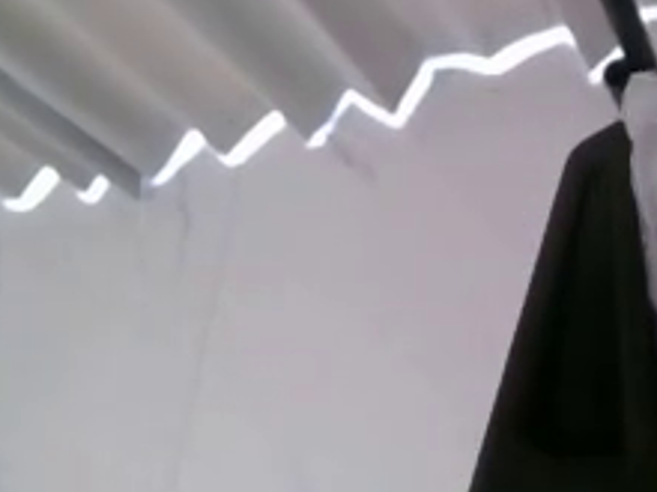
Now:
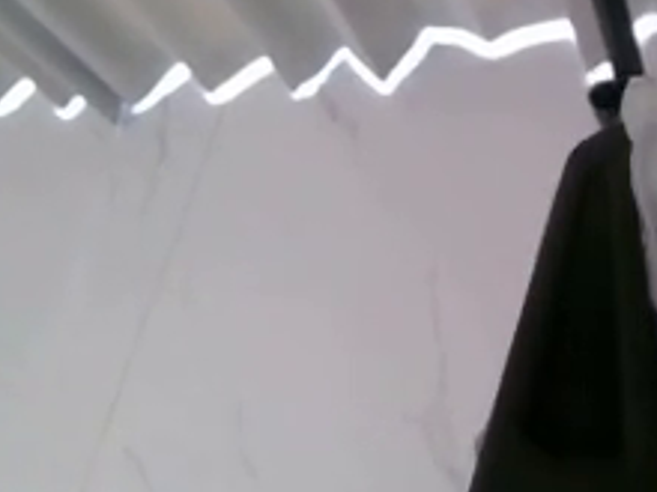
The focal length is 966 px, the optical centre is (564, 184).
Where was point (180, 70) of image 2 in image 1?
[194, 136]
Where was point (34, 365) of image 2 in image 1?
[92, 446]
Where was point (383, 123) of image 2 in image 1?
[397, 160]
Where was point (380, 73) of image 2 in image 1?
[389, 107]
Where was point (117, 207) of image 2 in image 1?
[151, 280]
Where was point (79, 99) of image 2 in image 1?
[101, 180]
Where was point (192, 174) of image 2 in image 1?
[219, 237]
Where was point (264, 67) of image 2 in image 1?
[275, 121]
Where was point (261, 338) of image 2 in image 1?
[310, 385]
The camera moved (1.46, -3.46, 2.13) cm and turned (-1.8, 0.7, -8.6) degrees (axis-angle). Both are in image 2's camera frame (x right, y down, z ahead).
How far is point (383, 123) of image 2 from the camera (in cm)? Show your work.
Match in image 1: (397, 160)
Lens distortion: small
Without the rotation = (397, 160) rotated by (1.8, -0.7, 8.6) degrees = (392, 104)
Disparity in y = 104 - 123 = -19 px
Pixels from centre = 104 - 184 = -80 px
Depth = (focal length × move down - pixels from centre × move ahead) / disparity = (966 × (-3.46) - (-80) × 2.13) / (-19) = (-3342.36 - (-170.4)) / (-19) = -3171.96 / (-19) = 166.9 cm
